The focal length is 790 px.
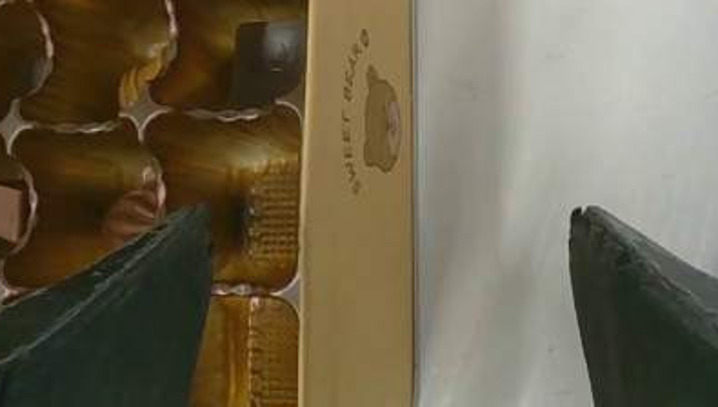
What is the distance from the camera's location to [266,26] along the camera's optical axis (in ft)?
0.748

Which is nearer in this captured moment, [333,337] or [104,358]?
[104,358]

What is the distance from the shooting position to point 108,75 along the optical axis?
0.801 ft

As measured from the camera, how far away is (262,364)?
234 mm

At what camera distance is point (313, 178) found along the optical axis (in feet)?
0.594

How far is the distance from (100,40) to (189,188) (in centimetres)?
5.9

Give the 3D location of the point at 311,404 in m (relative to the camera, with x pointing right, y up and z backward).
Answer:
(-0.010, -0.042, -0.172)

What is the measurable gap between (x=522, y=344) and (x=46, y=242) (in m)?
0.136

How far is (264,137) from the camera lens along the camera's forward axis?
22.4cm

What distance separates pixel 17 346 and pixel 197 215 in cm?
5.7

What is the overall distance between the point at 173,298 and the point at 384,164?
0.100 metres

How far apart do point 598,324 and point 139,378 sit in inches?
2.76

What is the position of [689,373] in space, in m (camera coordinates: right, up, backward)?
(0.038, -0.019, -0.089)

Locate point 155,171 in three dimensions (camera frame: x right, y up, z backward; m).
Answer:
(-0.054, 0.009, -0.212)

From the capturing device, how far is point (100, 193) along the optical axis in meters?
0.236

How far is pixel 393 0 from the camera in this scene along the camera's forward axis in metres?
0.225

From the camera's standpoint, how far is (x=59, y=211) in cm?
23.1

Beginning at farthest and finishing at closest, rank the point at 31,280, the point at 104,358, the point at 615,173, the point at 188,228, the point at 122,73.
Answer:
1. the point at 122,73
2. the point at 31,280
3. the point at 615,173
4. the point at 188,228
5. the point at 104,358

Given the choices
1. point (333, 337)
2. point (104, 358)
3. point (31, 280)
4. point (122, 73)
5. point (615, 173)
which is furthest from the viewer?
point (122, 73)

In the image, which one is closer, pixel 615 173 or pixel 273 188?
pixel 615 173

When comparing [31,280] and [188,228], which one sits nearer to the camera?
[188,228]

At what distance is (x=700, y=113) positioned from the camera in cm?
19.8

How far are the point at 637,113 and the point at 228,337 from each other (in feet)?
0.431
